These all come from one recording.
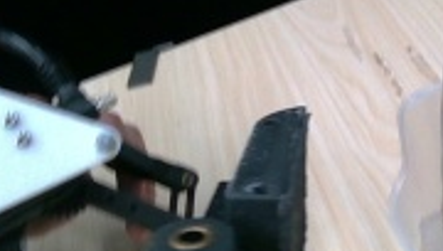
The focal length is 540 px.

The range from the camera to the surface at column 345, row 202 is 30 centimetres.
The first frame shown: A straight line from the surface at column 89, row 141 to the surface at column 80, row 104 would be 3 centimetres long.
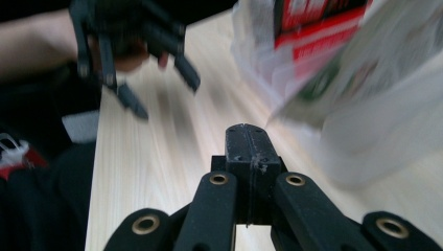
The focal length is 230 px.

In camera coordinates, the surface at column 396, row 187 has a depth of 18 centimetres.
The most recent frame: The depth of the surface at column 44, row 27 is 27 centimetres.
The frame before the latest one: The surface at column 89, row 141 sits 19 centimetres from the camera.
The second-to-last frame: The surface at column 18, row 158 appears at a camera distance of 18 centimetres.
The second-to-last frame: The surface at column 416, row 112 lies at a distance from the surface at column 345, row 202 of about 10 centimetres.
